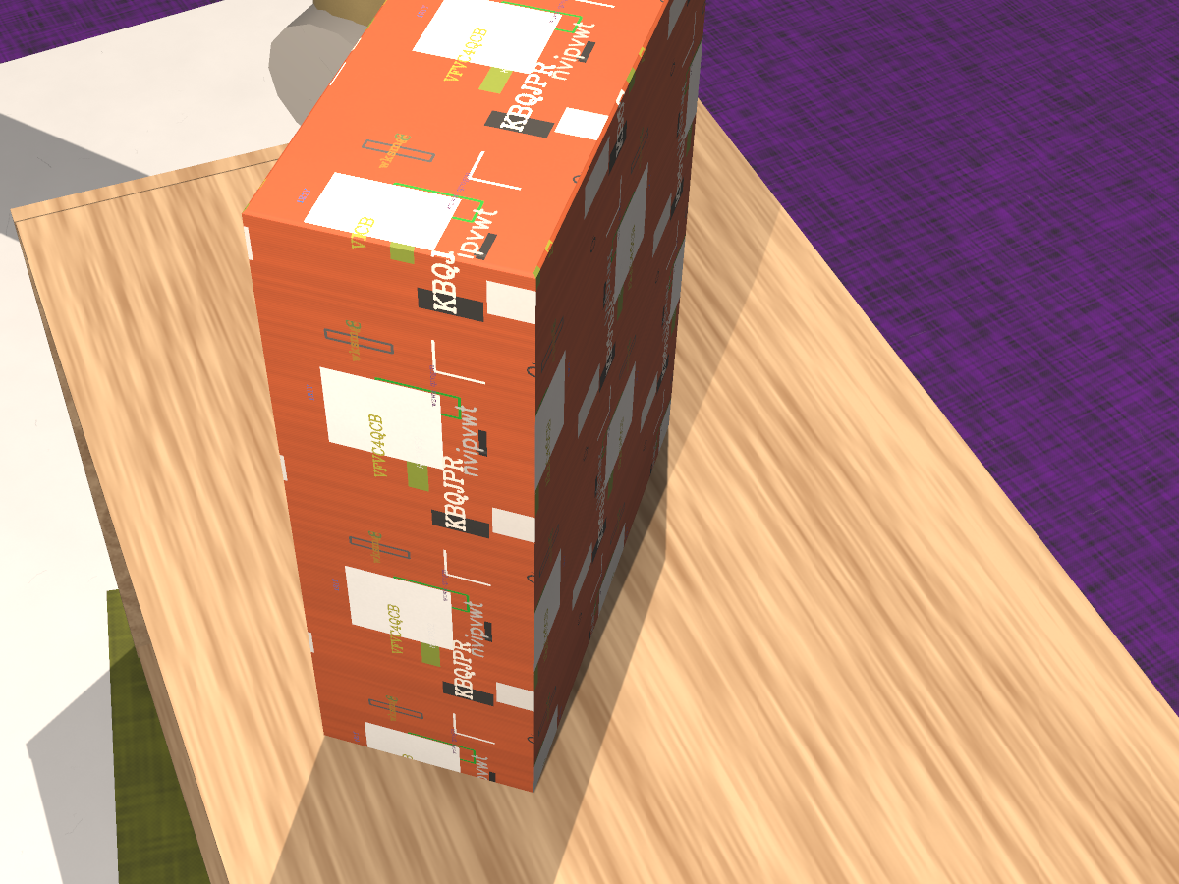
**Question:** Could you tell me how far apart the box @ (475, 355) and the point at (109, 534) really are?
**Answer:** 0.487m

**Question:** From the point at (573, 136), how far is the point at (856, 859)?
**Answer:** 0.233m

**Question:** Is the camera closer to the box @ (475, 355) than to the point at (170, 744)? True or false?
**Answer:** True

